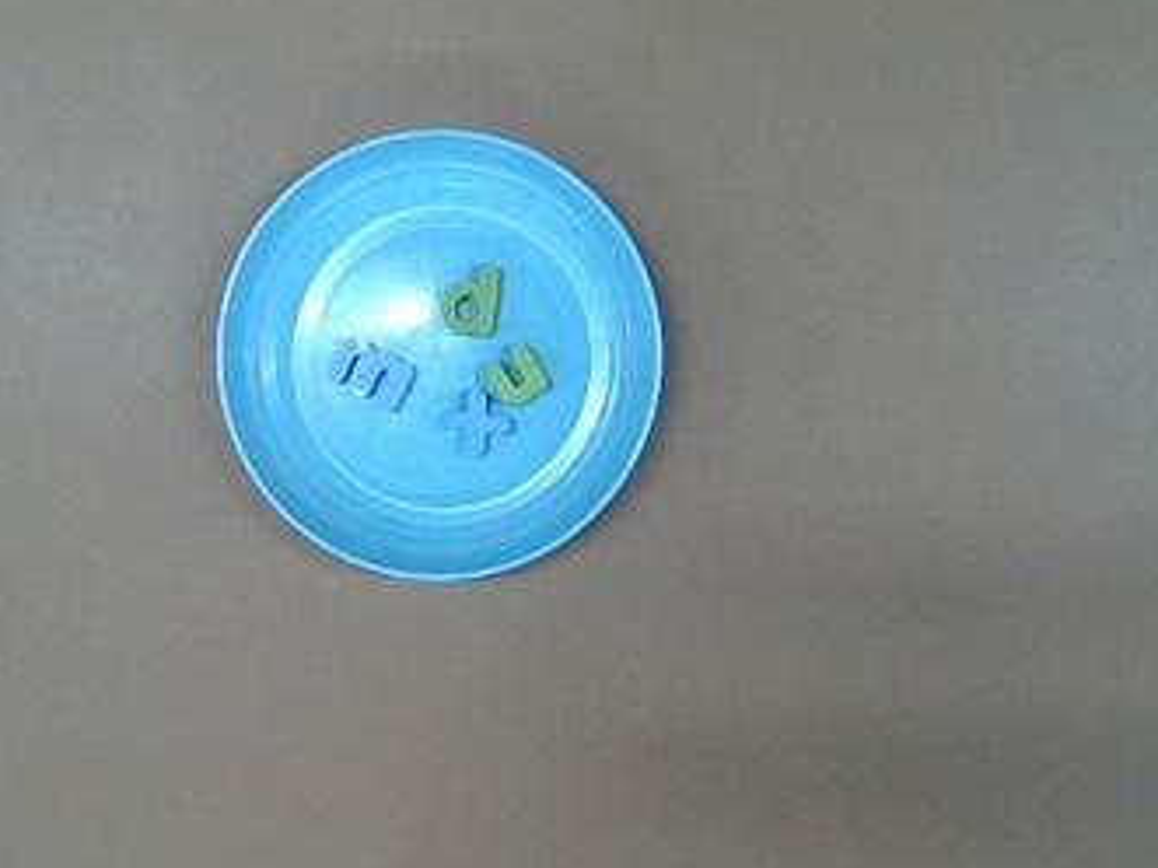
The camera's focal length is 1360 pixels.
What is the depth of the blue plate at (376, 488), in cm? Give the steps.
Real span ≈ 19.8 cm
Opposite edges: (442, 131), (442, 579)
Span in the image = 579 - 131 = 448 px
Depth = focal length · real span / span in the image = 1360 · 19.8 / 448 = 60.1 cm
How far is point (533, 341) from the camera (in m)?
0.62
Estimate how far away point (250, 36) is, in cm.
61.3
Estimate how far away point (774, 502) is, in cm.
62.6
